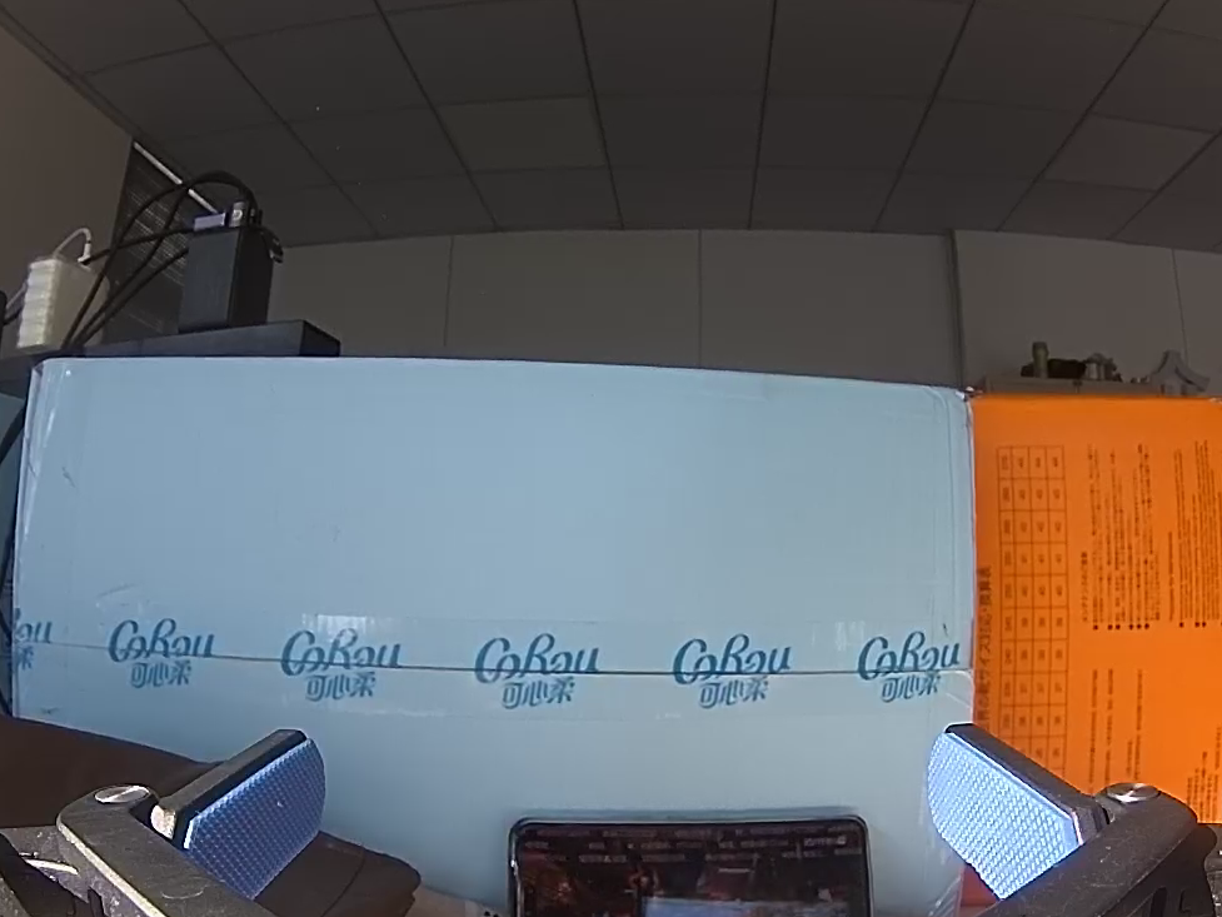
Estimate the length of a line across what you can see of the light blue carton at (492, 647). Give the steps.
Real size ≈ 24.0 cm
Opposite edges: (485, 901), (500, 363)
Size in pixels = √((500 − 485)² + (901 − 363)²) = 538 px
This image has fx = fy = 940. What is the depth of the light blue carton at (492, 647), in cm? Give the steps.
Depth = focal length × real size / size in pixels = 940 × 24.0 / 538 = 41.9 cm
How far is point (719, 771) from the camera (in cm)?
40.2
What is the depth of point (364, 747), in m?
0.385
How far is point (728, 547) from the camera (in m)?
0.416
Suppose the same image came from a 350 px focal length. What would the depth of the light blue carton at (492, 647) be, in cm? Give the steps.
Depth = focal length × real size / size in pixels = 350 × 24.0 / 538 = 15.6 cm
